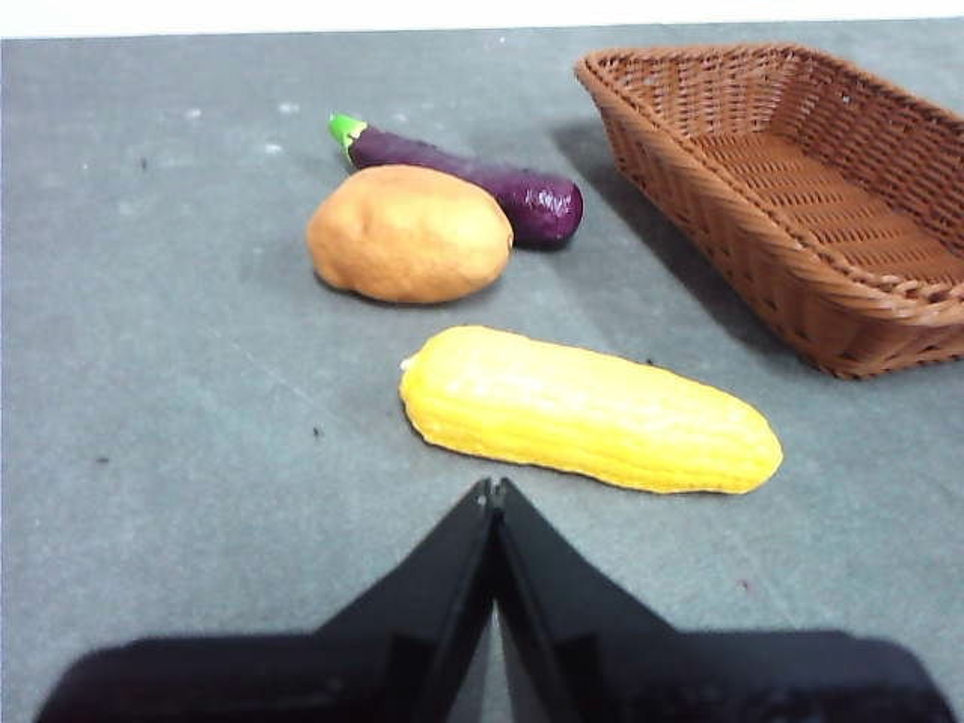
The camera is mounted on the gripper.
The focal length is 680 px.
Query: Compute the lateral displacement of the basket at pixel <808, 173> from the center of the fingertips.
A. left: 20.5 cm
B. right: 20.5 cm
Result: B
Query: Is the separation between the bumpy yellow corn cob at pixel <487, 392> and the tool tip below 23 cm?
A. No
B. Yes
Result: B
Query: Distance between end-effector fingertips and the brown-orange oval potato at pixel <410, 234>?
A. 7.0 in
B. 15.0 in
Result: A
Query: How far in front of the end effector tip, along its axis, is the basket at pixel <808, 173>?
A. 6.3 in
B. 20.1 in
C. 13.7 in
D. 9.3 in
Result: C
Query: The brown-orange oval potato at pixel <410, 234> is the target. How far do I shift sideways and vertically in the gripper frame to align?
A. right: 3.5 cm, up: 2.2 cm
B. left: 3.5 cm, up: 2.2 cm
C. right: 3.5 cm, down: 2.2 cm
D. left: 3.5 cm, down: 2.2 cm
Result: B
